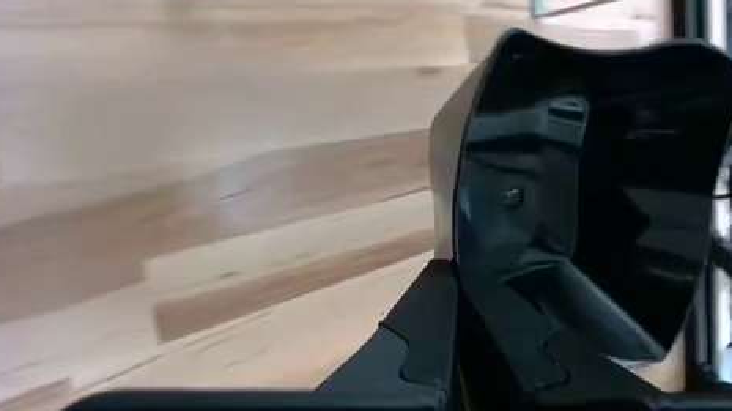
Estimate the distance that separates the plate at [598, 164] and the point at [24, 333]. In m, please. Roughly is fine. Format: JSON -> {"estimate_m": 0.25}
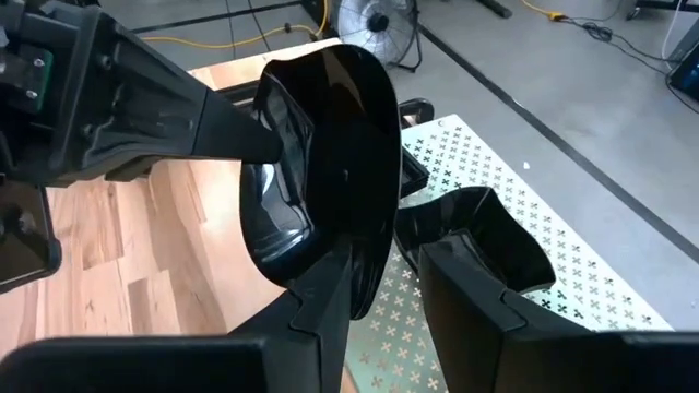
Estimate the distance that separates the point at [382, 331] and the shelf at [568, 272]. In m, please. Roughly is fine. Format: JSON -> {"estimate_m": 0.15}
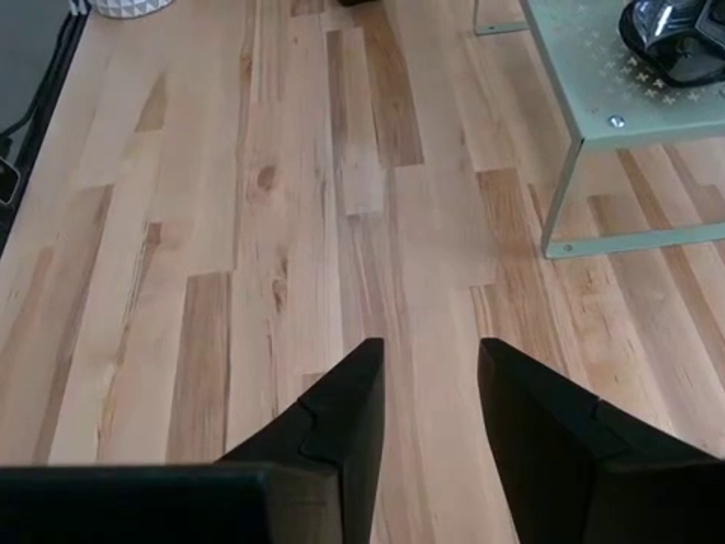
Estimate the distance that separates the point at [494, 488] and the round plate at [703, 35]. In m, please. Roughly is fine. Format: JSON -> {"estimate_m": 0.31}
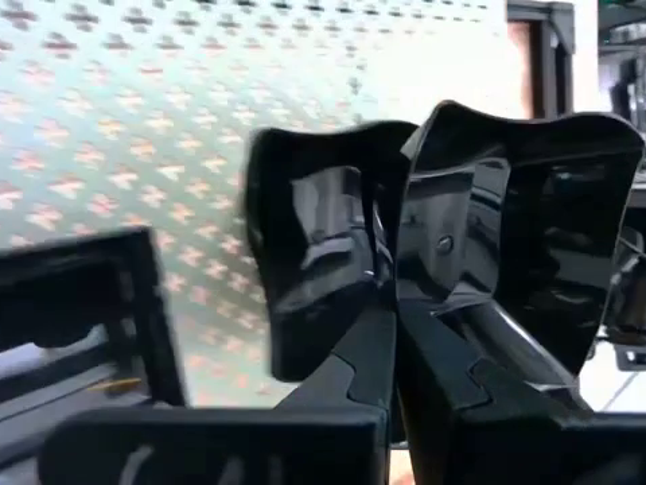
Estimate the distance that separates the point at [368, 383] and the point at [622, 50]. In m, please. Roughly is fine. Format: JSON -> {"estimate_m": 3.03}
